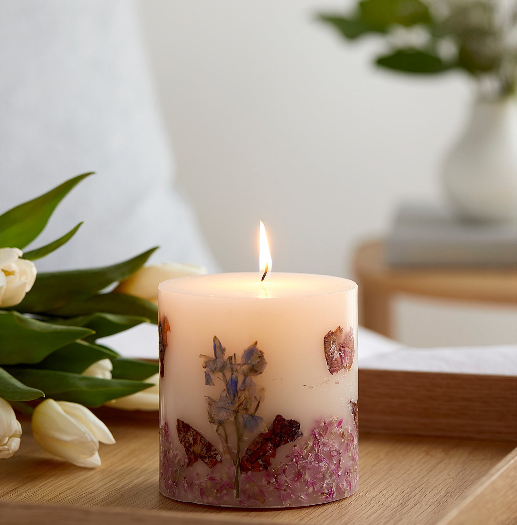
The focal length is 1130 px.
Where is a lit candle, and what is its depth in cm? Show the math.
Location: (259, 388)
Endpoints: (256, 506), (261, 222)
Size in the image = sqrt((261 - 256)**2 + (506 - 222)**2) = 284 px
Physical size ~ 13.8 cm
Distance from the camera = focal length * physical size / size in the image = 1130 * 13.8 / 284 = 54.9 cm
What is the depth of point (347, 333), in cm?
57.1
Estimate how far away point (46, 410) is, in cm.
59.2
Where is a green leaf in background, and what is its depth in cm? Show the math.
Location: (77, 386)
Endpoints: (8, 371), (151, 385)
Size in the image = sqrt((151 - 8)**2 + (385 - 371)**2) = 144 px
Physical size ~ 7.9 cm
Distance from the camera = focal length * physical size / size in the image = 1130 * 7.9 / 144 = 62.0 cm
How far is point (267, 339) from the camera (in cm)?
54.5
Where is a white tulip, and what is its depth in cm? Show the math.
Location: (154, 278)
Endpoints: (114, 291), (203, 267)
Size in the image = sqrt((203 - 114)**2 + (291 - 267)**2) = 92 px
Physical size ~ 5.4 cm
Distance from the camera = focal length * physical size / size in the image = 1130 * 5.4 / 92 = 66.3 cm
